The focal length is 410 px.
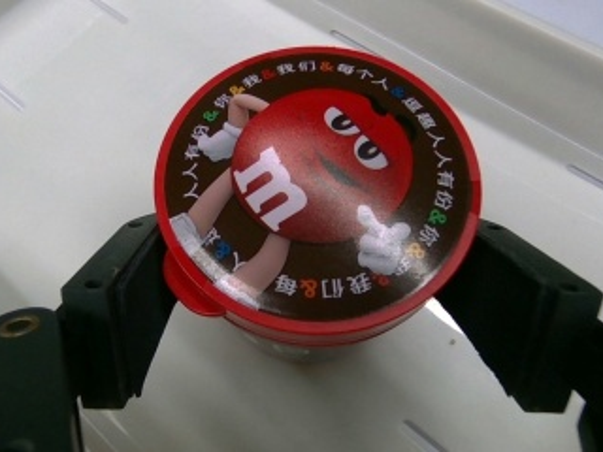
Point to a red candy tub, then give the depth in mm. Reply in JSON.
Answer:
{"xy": [317, 189], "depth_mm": 75}

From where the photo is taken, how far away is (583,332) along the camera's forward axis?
7.1 cm

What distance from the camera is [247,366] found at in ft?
0.452

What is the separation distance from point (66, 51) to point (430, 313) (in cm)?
19.6

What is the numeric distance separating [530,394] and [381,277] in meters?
0.035

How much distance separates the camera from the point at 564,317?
0.232 ft

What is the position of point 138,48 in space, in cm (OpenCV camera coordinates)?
(-7.7, -8.4, 18.6)

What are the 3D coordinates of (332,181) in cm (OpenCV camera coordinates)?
(0.6, -0.8, 7.6)

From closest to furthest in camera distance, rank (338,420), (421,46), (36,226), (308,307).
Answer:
1. (308,307)
2. (338,420)
3. (36,226)
4. (421,46)

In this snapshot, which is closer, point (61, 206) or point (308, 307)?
point (308, 307)

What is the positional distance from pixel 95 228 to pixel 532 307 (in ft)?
0.477

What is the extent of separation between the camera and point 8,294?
0.472ft

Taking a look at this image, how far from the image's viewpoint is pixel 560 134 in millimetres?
170

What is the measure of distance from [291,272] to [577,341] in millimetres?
50

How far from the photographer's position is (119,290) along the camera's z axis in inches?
2.62

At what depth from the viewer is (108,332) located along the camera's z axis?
64 mm

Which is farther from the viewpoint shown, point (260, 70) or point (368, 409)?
point (368, 409)

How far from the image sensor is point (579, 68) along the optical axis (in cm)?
14.9
